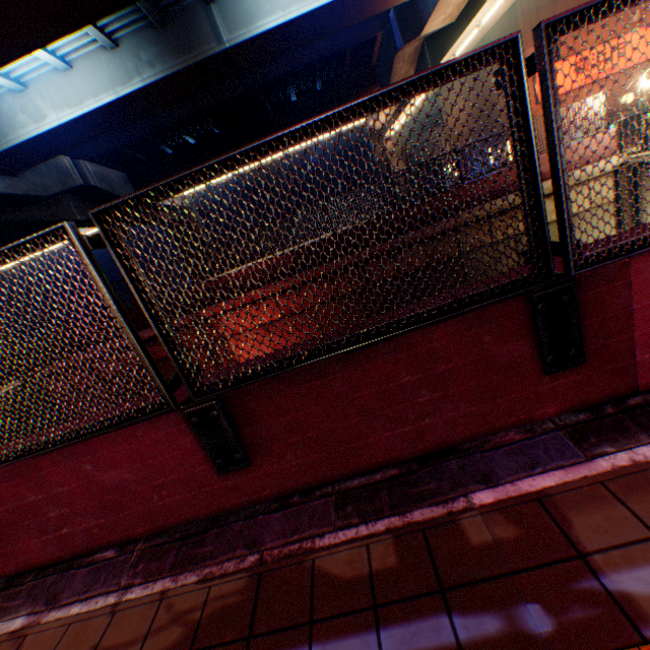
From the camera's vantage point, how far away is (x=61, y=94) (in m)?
11.1

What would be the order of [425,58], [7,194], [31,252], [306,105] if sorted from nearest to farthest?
[31,252]
[7,194]
[425,58]
[306,105]

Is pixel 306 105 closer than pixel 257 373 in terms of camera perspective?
No

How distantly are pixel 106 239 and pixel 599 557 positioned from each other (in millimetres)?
2849

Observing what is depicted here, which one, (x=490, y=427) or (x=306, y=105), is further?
(x=306, y=105)

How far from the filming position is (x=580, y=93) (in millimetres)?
17672

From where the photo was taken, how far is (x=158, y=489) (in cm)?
247

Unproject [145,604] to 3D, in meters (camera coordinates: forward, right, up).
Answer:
(2.10, -1.16, -1.81)

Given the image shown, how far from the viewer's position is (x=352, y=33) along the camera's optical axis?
55.3 feet

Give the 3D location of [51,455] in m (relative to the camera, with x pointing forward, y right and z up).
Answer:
(2.37, -1.99, -0.95)

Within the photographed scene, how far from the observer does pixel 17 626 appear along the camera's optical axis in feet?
7.55

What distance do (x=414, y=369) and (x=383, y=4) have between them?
593 inches

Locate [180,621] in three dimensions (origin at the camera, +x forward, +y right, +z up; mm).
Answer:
(1925, -857, -1753)

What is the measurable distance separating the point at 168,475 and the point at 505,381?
2.51m

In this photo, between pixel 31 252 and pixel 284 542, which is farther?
pixel 284 542

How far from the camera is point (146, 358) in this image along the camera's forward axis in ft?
6.24

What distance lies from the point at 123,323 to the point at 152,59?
13.3 m

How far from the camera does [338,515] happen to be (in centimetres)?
218

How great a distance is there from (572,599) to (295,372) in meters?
1.72

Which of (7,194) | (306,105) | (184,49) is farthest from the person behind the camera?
(306,105)

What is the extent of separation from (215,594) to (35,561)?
190cm

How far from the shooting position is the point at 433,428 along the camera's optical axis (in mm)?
2305

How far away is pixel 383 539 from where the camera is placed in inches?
76.5
